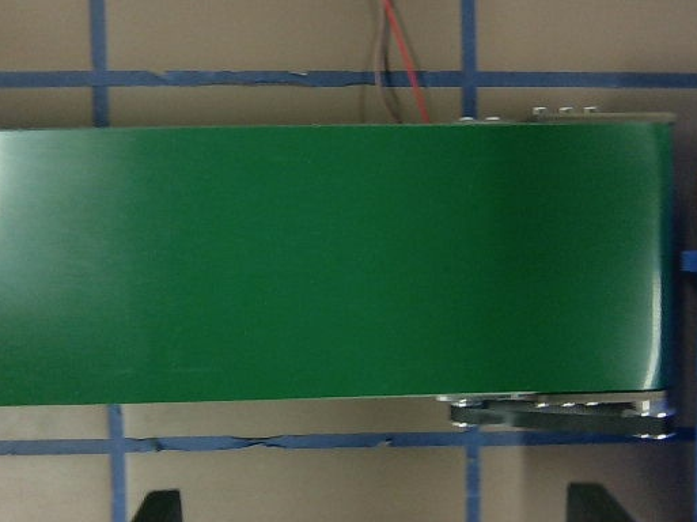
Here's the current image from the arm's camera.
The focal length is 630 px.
(1) Are the camera and pixel (298, 143) separated by more than 50 centimetres?
(1) Yes
(2) No
Solution: 2
(2) What's the length of the vector from pixel (534, 320) to pixel (402, 174)?
(1) 5.4 centimetres
(2) 10.9 centimetres
Solution: 2
(3) Of pixel (381, 176) and pixel (474, 109), which has the smaller depth?
(1) pixel (474, 109)
(2) pixel (381, 176)
Solution: 2
(4) How far into the scene is pixel (402, 174), counting from the camera?
(1) 343.6 centimetres
(2) 159.7 centimetres
(3) 74.2 centimetres
(4) 34.5 centimetres
Solution: 4
(5) Estimate depth: pixel (351, 105).
(1) 77.0 centimetres
(2) 41.0 centimetres
Solution: 2
(6) What's the camera depth reading for pixel (322, 166)?
(1) 51.9 centimetres
(2) 78.9 centimetres
(3) 34.1 centimetres
(4) 22.4 centimetres
Solution: 3
